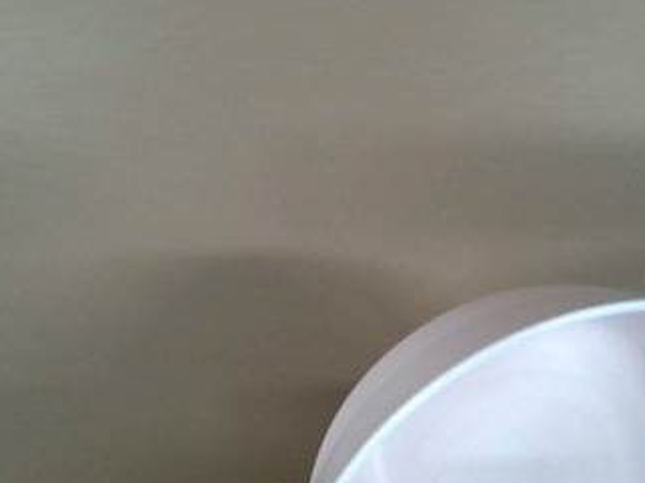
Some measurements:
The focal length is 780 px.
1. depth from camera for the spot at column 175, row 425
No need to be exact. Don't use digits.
ten inches
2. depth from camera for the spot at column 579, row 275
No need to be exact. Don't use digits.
ten inches
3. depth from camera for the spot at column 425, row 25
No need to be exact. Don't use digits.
nine inches
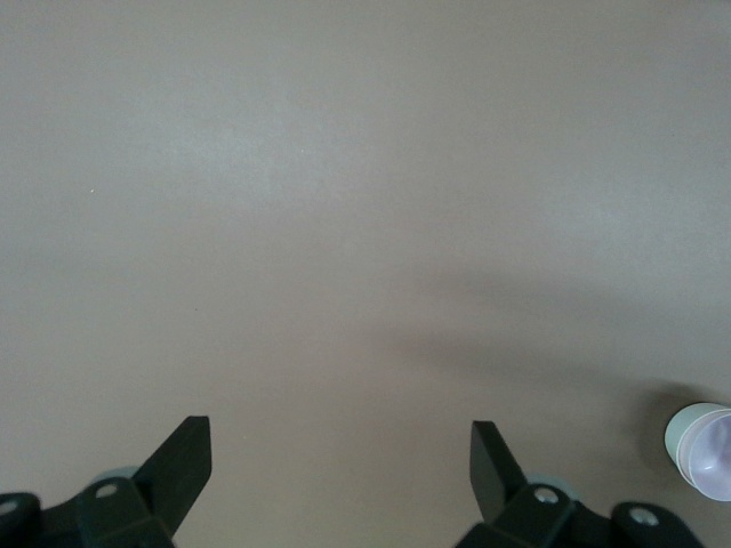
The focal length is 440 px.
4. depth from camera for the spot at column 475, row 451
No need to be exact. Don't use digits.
six inches
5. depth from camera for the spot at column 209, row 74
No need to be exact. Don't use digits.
twenty-two inches
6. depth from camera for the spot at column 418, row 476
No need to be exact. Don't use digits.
twenty-five inches
